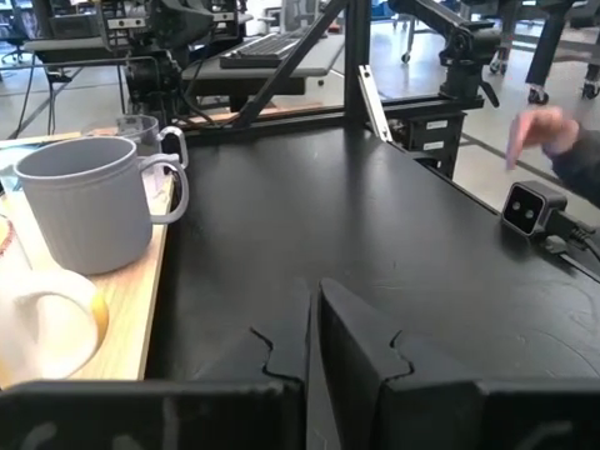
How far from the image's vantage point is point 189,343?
0.31 m

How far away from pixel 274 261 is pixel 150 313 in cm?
13.8

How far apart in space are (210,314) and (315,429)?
0.432ft

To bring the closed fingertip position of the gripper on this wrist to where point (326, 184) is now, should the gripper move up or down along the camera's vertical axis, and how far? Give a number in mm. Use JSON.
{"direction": "up", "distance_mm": 74}

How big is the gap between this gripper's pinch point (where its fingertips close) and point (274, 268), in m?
0.28

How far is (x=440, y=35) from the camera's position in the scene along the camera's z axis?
0.79 meters

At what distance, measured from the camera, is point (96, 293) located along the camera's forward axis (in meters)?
0.19

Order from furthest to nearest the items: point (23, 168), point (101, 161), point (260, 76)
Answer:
point (260, 76)
point (101, 161)
point (23, 168)

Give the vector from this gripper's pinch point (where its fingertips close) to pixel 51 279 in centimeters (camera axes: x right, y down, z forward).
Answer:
(-12.0, 0.5, 7.3)

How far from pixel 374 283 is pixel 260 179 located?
25.8 centimetres

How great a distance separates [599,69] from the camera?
3818mm

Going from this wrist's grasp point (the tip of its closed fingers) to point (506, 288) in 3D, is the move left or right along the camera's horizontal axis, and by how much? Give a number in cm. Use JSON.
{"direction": "right", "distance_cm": 17.6}

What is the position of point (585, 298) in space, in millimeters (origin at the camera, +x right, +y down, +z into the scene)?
(237, 61, 348)

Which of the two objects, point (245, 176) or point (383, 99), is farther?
point (383, 99)

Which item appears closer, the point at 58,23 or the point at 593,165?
the point at 593,165

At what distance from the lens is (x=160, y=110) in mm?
680

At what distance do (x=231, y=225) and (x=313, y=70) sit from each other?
1.896ft

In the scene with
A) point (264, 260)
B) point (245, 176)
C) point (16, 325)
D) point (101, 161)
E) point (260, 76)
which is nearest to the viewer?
point (16, 325)

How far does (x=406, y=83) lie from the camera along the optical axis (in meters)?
3.23

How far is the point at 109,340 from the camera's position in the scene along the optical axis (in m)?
0.26

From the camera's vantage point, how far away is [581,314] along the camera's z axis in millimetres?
332

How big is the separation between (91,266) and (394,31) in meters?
5.12

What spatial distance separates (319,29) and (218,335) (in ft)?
1.99

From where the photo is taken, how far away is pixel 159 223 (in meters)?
0.35

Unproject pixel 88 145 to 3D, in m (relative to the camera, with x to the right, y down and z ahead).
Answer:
(-0.177, -0.066, 0.327)

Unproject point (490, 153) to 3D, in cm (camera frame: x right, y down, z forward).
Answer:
(125.2, -47.4, 274.4)
